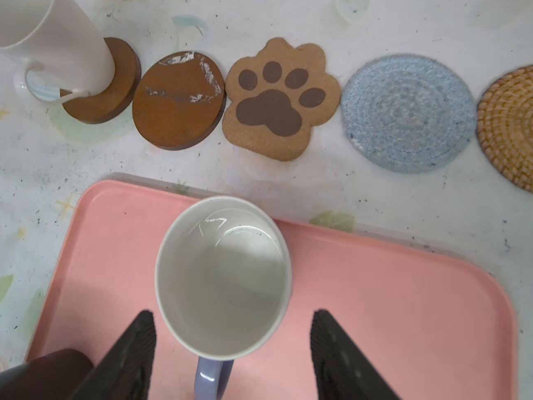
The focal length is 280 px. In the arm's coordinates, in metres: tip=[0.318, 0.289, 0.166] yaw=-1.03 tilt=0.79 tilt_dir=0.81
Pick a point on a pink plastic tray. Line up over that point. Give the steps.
Pink plastic tray: at (401, 312)
Spot straight below the gripper: (281, 281)
Error right in the picture: about 0.091 m
Error up in the picture: about -0.018 m
Picture right, in the arm's axes = (cos(yaw), sin(yaw)) = (cos(-1.03), sin(-1.03)) = (0.515, -0.857)
Picture up, in the arm's axes = (-sin(yaw), cos(yaw)) = (0.857, 0.515)
Move = error right * picture right + error up * picture up = 0.091 * (0.515, -0.857) + (-0.018) * (0.857, 0.515) = (0.031, -0.087) m
Target = tip + move = (0.318, 0.289) + (0.031, -0.087) = (0.349, 0.202) m
Length of the move = sqrt(0.031^2 + (-0.087)^2) = 0.092 m
Lined up before moving (within 0.02 m)? 0.092 >= 0.02, so no
